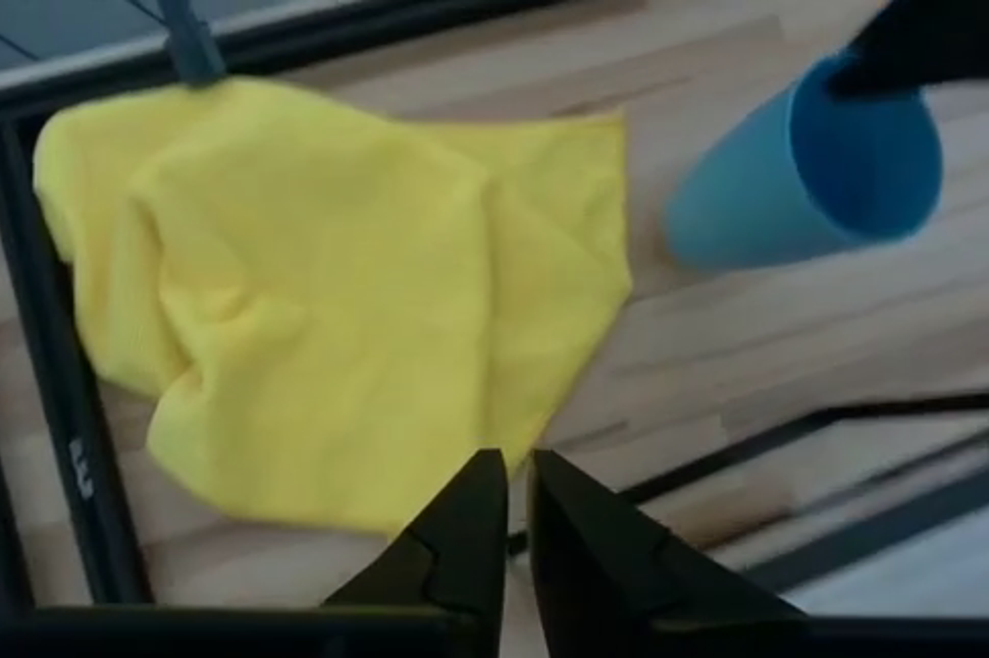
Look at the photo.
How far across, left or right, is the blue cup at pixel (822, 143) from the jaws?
Maybe 146 mm to the right.

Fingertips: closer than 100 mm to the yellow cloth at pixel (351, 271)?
no

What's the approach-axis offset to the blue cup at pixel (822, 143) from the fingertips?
Still 203 mm.

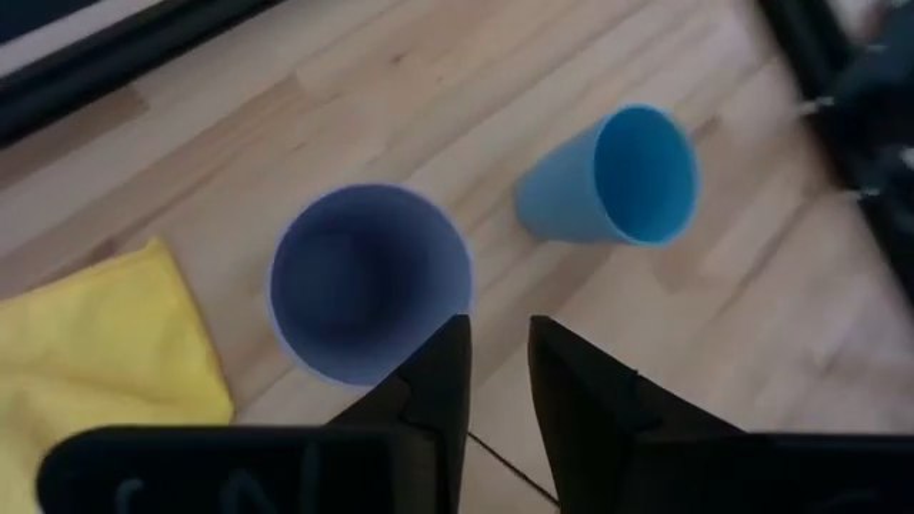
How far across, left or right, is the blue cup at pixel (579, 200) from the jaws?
Maybe 54 mm to the right.

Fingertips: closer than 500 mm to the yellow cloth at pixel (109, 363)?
yes

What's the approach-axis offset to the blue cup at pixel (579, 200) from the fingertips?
Still 153 mm.

